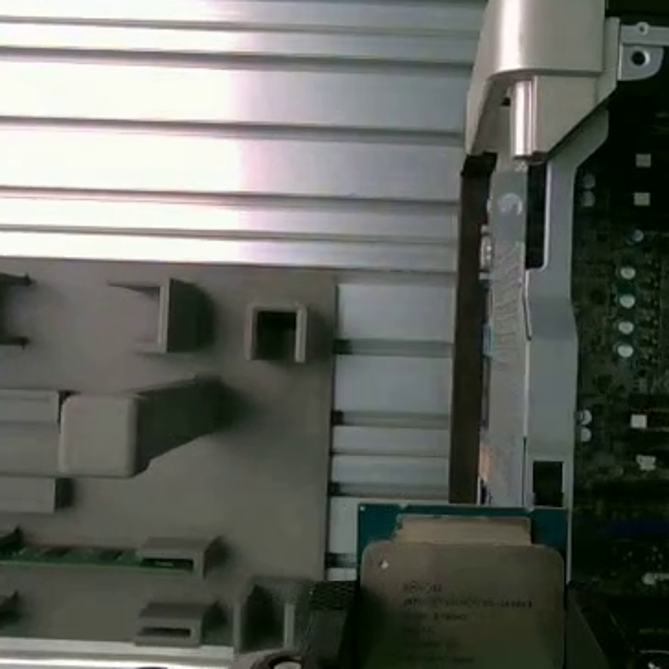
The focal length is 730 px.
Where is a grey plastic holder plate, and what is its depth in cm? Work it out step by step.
Location: (238, 495)
Edges: (114, 639), (129, 264)
Size in pixels = sqrt((129 - 114)**2 + (639 - 264)**2) = 375 px
Actual size ~ 20.6 cm
Distance = focal length * actual size / size in pixels = 730 * 20.6 / 375 = 40.1 cm
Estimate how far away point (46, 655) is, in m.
0.40
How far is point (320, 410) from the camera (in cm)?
40.3
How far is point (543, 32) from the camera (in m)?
0.24
